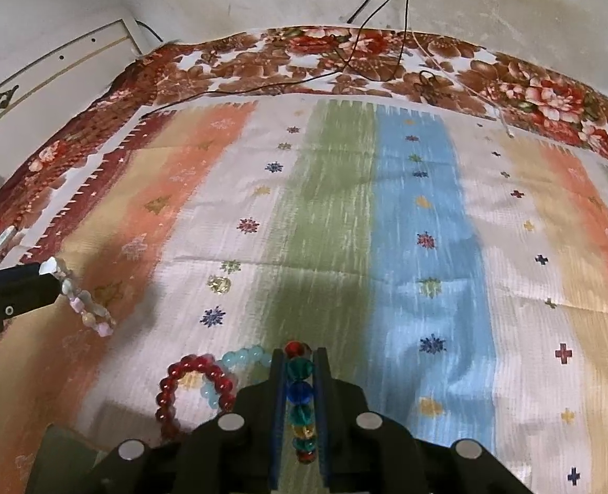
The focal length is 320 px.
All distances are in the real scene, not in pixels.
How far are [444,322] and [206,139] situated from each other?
444mm

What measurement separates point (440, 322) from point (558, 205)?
0.30m

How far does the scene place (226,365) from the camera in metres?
0.24

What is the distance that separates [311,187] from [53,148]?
65.3cm

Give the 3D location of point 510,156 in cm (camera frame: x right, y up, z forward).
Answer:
(33.8, 15.9, 43.9)

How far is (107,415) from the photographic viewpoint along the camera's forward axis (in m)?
0.20

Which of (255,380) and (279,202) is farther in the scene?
(279,202)

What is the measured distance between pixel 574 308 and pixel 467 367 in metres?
0.16

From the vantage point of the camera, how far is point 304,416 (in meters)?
0.11

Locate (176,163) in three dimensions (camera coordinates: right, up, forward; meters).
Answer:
(-0.192, 0.131, 0.454)

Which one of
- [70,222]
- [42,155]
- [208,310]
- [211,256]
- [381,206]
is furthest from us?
[42,155]

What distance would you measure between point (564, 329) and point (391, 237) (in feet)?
0.68

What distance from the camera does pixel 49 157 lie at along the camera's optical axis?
1.786ft

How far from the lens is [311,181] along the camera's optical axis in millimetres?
396

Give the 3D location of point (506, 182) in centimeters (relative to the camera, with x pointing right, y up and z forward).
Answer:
(28.7, 10.0, 38.8)

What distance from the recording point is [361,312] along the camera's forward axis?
26.6cm

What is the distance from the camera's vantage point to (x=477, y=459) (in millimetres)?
56

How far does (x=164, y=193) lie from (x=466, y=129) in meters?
0.50

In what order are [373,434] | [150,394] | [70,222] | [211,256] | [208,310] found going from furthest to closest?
[70,222]
[211,256]
[208,310]
[150,394]
[373,434]

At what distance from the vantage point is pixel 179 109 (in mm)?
609

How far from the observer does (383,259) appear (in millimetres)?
303

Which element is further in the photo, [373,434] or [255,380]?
[255,380]

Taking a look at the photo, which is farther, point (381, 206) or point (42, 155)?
point (42, 155)
